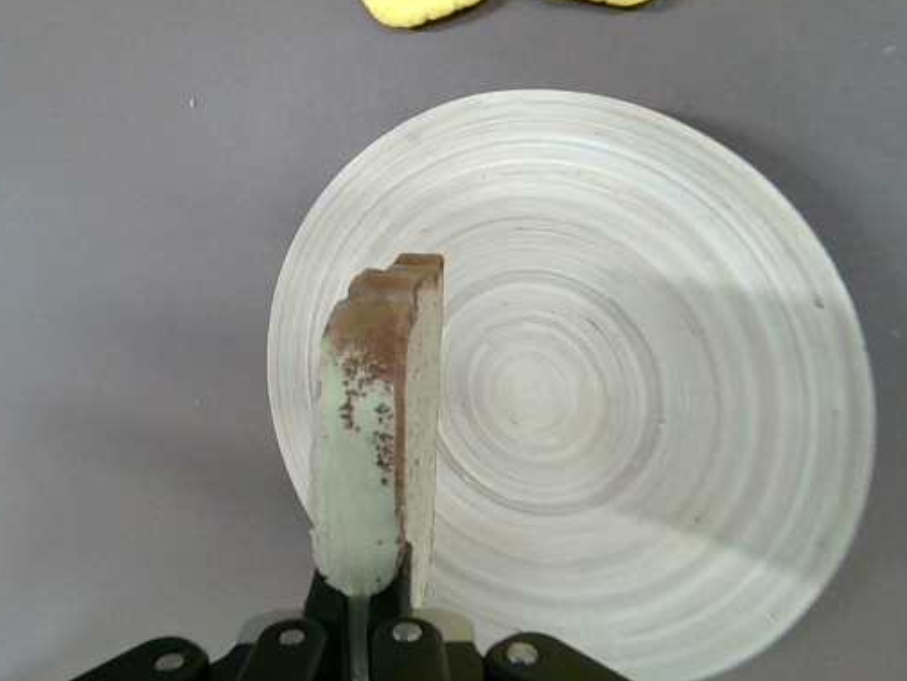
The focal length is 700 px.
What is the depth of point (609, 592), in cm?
35.3
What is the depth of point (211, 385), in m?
0.49
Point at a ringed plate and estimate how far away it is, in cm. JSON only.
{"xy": [642, 396], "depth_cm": 33.6}
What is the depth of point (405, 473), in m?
0.14
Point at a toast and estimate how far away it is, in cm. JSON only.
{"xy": [372, 432], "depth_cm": 13.6}
